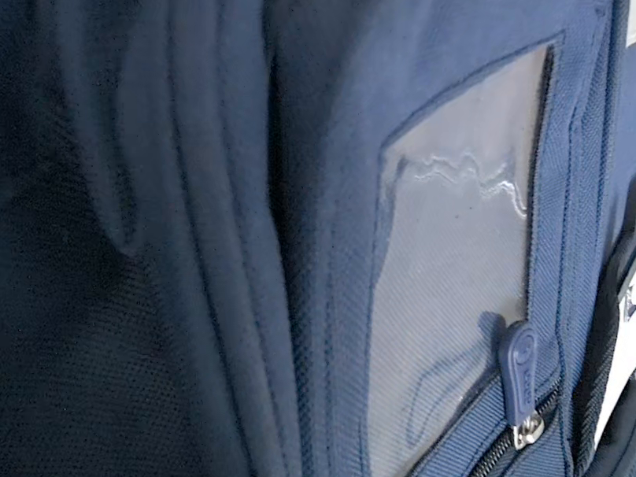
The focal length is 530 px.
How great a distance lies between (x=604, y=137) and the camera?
0.195 meters

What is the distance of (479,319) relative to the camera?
15.5 cm

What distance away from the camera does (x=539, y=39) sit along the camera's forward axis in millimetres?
149

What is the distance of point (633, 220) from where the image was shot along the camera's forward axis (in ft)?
0.763

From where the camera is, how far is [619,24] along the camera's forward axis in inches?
7.42

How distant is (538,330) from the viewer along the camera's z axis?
0.182 m

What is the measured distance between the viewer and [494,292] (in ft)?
0.526

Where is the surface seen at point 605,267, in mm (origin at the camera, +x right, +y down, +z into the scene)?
(117, 12, 225)

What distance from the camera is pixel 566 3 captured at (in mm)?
155

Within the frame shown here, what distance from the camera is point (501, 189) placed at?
0.504 feet
